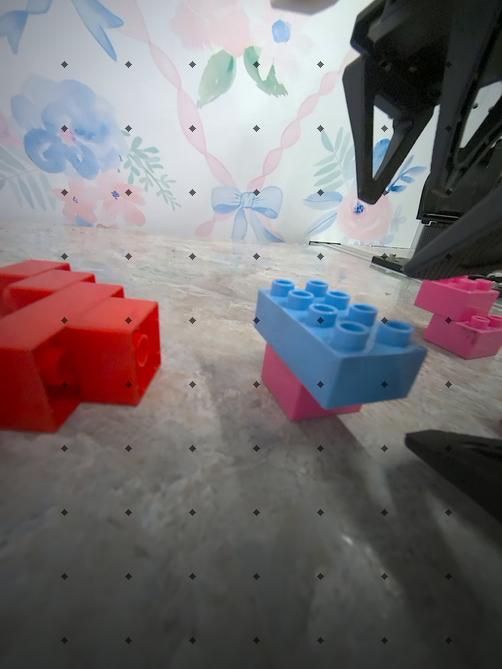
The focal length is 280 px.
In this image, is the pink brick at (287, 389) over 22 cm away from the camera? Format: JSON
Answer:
{"result": false}
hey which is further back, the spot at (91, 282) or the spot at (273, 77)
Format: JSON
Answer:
{"result": "spot at (273, 77)"}
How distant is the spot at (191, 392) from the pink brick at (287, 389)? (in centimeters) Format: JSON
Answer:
{"result_cm": 3.4}
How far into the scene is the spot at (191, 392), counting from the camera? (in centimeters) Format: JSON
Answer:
{"result_cm": 10.5}
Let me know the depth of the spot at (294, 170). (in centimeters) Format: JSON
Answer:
{"result_cm": 60.0}
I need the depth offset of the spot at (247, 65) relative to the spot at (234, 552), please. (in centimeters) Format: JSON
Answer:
{"result_cm": 46.2}
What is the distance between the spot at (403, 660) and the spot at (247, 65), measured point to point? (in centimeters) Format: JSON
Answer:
{"result_cm": 70.5}
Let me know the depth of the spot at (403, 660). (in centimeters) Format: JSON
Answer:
{"result_cm": 4.5}
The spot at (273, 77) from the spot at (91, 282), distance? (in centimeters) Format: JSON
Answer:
{"result_cm": 59.9}
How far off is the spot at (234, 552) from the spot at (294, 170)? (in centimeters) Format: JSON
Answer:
{"result_cm": 66.8}
